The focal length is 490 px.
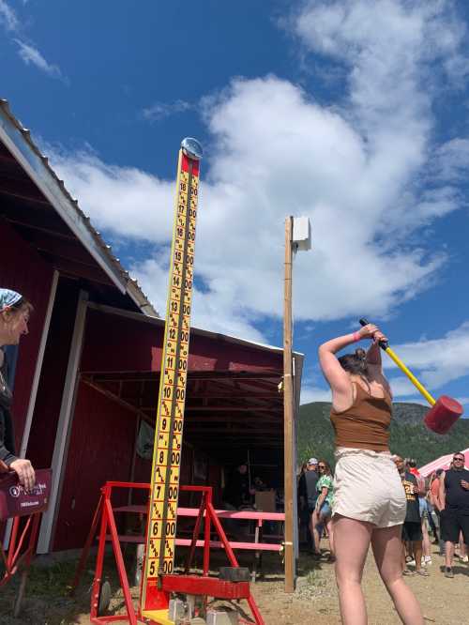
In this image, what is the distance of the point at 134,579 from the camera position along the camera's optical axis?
19.4ft

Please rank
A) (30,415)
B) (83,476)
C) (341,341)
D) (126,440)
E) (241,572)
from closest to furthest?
1. (341,341)
2. (241,572)
3. (30,415)
4. (83,476)
5. (126,440)

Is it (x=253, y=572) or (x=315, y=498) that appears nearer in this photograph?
(x=253, y=572)

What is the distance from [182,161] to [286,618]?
5100mm

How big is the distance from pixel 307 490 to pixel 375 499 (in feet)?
27.0

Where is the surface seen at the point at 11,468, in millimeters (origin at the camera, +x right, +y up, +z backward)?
(-1001, -701, -2215)

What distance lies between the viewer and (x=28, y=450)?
695 cm

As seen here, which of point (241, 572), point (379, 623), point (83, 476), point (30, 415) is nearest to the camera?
point (241, 572)

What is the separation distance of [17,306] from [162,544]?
2843 millimetres

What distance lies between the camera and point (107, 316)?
24.6 ft

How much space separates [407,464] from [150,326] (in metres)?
5.18

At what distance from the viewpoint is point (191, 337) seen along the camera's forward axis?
7145 mm

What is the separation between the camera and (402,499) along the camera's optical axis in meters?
2.61

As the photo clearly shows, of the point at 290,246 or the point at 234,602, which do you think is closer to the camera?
the point at 234,602

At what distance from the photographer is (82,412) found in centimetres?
754

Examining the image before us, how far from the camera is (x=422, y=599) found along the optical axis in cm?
593

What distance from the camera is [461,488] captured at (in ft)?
26.9

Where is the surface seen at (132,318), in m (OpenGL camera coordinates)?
(-1.50, -0.09, -7.29)

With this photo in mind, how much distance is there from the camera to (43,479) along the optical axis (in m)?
3.11

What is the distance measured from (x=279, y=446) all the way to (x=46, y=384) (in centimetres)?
1117

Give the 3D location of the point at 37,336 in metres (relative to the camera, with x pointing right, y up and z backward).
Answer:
(-2.57, -0.31, -6.43)

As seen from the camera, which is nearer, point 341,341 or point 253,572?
point 341,341

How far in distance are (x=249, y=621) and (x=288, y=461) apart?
2191 millimetres
